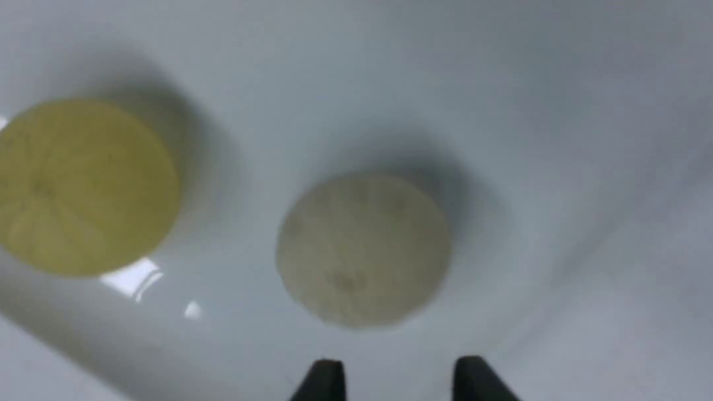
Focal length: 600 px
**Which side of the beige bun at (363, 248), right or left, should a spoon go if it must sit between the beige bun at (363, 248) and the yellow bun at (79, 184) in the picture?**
left

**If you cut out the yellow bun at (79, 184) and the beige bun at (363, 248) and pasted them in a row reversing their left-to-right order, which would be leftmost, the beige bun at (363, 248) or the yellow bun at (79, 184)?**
the beige bun

